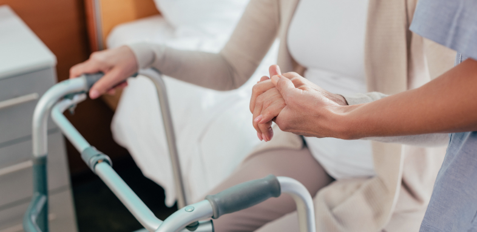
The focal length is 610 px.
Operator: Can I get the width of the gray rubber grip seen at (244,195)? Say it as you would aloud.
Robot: Four centimetres.
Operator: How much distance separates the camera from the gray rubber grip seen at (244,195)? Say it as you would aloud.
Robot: Ninety centimetres.
